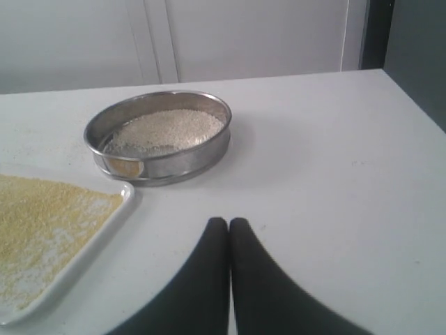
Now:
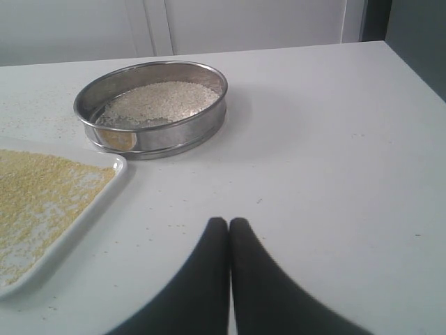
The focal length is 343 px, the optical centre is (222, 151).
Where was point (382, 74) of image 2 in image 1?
[380, 102]
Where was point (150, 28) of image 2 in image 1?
[157, 57]
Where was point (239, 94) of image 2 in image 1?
[243, 122]
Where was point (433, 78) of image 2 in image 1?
[430, 106]
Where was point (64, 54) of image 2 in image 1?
[74, 81]
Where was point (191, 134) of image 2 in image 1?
[196, 161]
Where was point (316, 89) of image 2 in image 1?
[316, 117]
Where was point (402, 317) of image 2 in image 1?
out of view
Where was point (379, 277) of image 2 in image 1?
[379, 305]
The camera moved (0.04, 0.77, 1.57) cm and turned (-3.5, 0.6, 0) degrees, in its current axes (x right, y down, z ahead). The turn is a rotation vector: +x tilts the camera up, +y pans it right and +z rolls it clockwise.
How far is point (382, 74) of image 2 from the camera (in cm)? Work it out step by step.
In image 1: (380, 102)
Lens distortion: small
With the camera's turn undone = (380, 102) rotated by (3.5, -0.6, 0) degrees = (377, 81)
Disparity in y = 81 − 74 = 7 px, too small to triangulate
Depth by eye ≈ 58.7 cm
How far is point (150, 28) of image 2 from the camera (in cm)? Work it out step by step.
In image 1: (157, 57)
Lens distortion: small
With the camera's turn undone = (157, 57) rotated by (3.5, -0.6, 0) degrees = (152, 34)
Disparity in y = 34 − 28 = 6 px, too small to triangulate
Depth by eye ≈ 80.0 cm
